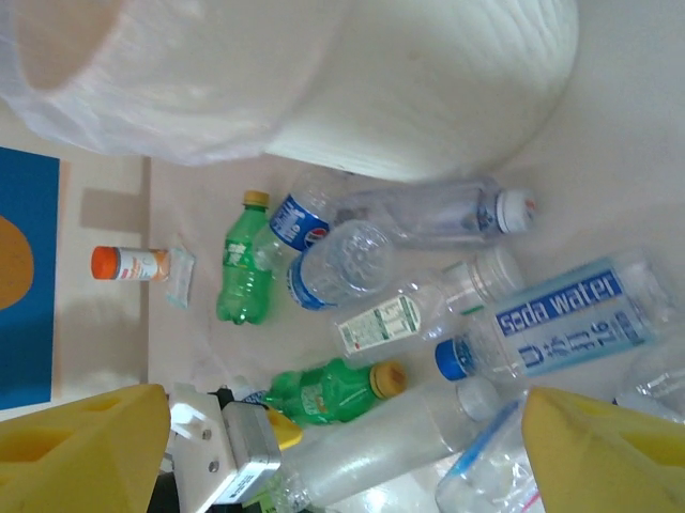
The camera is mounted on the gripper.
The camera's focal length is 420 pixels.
If a visual-servo error is the blue-labelled bottle at pixel [607, 307]'s pixel position minus the white-capped bottle at pixel [445, 214]'s, does the x part of that error point right or left? Right.
A gripper sweeps horizontally across the image from the right edge to the left edge. Which does it pass first, the white-capped bottle at pixel [445, 214] or the blue-labelled bottle at pixel [607, 307]? The blue-labelled bottle.
Rebuilding this photo as paper cutout layers, should the green bottle at pixel [332, 392] be placed in front of the blue-labelled bottle at pixel [607, 307]? No.
